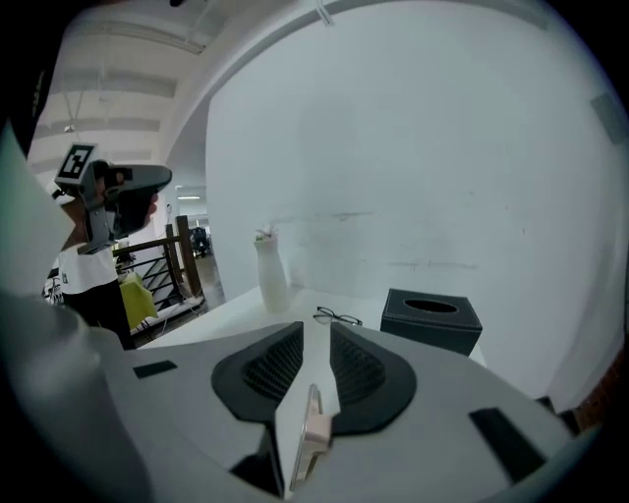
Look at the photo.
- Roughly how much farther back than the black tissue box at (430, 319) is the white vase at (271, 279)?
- Roughly 0.213 m.
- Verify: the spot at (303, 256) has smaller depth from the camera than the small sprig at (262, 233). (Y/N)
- N.
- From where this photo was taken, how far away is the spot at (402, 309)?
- Roughly 0.263 m.
